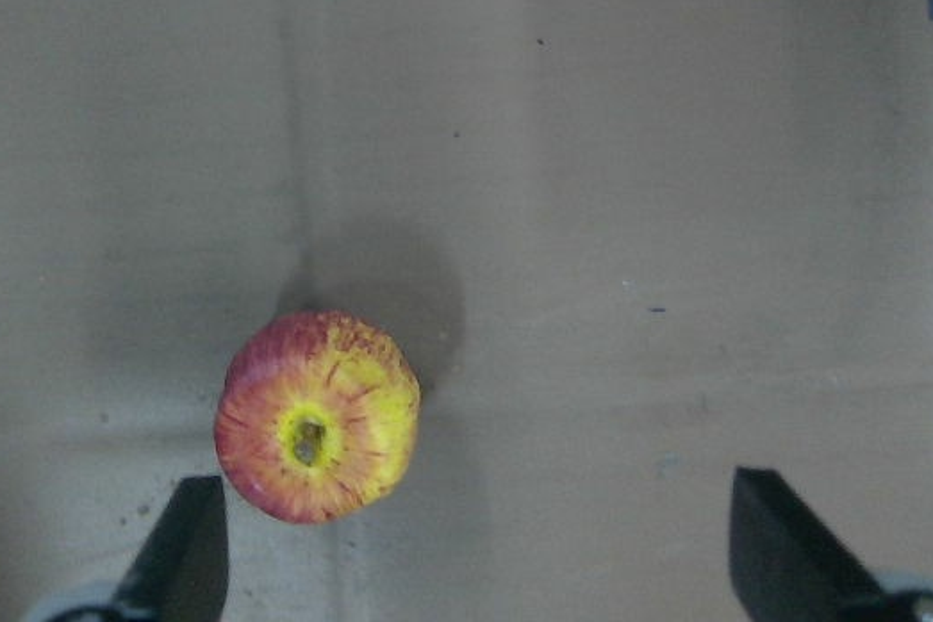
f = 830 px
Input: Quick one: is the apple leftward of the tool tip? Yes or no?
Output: Yes.
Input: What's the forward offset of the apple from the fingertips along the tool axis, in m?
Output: 0.10 metres.
